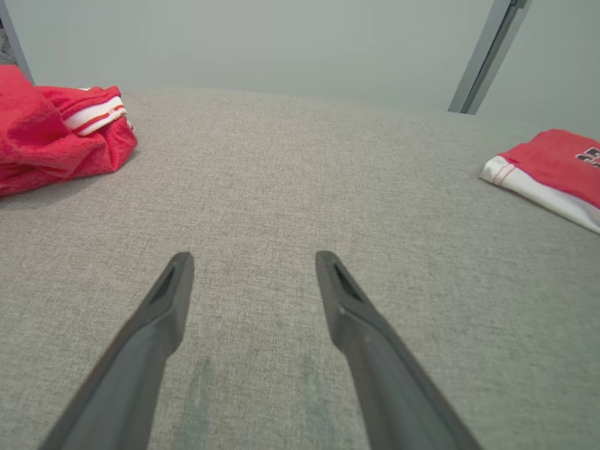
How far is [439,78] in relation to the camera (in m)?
0.667

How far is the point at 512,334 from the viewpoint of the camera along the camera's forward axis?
0.163 metres

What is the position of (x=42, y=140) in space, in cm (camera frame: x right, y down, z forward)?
(-16.9, -5.7, 18.3)

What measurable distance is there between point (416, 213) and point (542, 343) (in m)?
0.100

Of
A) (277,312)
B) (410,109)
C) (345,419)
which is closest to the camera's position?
(345,419)

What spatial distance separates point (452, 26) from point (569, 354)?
642 mm

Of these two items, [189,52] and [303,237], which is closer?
[303,237]

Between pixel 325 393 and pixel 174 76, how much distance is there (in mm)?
710

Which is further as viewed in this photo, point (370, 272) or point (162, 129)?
point (162, 129)

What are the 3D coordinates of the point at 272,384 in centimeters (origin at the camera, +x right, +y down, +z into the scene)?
(-1.2, 7.0, 13.1)

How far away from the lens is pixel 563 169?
0.848ft

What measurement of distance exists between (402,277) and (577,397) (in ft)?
0.303

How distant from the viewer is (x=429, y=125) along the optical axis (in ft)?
1.158

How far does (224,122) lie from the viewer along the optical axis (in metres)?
0.304

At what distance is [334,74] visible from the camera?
0.656 m

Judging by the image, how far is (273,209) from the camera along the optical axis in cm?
20.6

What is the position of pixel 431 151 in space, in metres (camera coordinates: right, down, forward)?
(0.119, -0.067, 0.297)

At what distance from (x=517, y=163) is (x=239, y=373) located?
266 mm

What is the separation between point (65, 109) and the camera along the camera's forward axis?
201 millimetres

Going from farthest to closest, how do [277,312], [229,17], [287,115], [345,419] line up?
[229,17], [287,115], [277,312], [345,419]

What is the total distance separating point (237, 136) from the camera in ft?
0.924

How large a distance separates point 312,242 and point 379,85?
59.0cm

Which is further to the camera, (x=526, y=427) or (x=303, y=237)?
(x=303, y=237)
